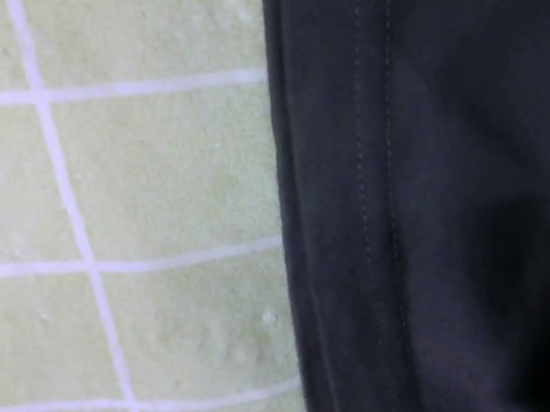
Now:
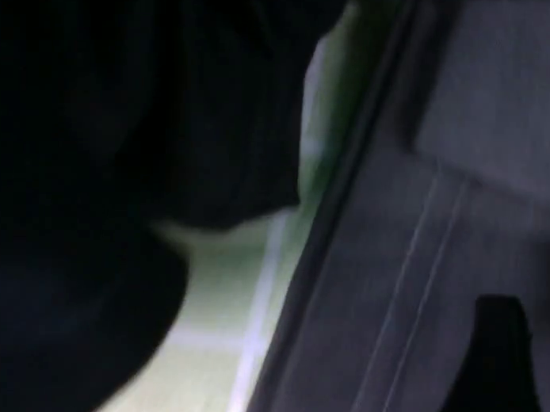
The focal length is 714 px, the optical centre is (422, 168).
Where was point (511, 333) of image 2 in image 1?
on the gripper
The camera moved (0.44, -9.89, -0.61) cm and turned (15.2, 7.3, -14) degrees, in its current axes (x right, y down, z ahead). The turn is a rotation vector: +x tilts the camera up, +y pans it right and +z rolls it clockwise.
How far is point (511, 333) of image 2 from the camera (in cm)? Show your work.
Match in image 1: it moves with the camera, so can't triangulate
Depth ≈ 10.1 cm
